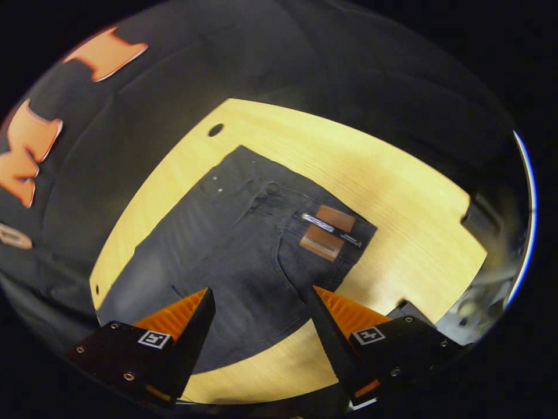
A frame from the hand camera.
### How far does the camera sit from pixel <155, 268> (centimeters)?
I'd say 30.6 centimeters.

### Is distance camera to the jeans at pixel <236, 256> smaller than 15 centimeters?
no

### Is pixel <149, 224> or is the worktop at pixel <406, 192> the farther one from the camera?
Pixel <149, 224>, by depth.

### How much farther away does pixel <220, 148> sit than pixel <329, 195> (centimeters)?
Pixel <220, 148> is farther by 13.6 centimeters.

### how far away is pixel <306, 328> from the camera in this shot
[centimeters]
Roughly 18.3 centimeters from the viewpoint.

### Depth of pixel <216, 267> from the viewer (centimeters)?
Its depth is about 25.6 centimeters.

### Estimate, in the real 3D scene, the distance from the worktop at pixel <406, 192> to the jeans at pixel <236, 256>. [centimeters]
They're about 26.4 centimeters apart.

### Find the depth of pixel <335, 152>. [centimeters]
It's roughly 28.5 centimeters from the lens.

